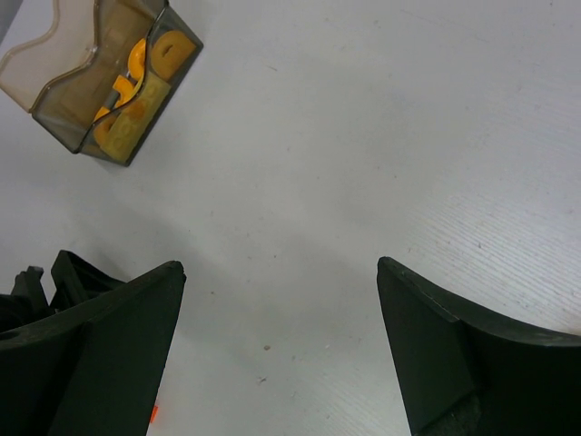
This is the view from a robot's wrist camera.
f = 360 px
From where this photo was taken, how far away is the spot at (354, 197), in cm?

29.6 centimeters

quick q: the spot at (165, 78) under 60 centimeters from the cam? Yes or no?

yes

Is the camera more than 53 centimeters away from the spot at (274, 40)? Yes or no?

no

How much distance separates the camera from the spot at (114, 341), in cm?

9.3 centimeters

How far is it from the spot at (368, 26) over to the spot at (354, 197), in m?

0.151 meters

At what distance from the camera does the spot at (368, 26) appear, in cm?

31.0 centimeters

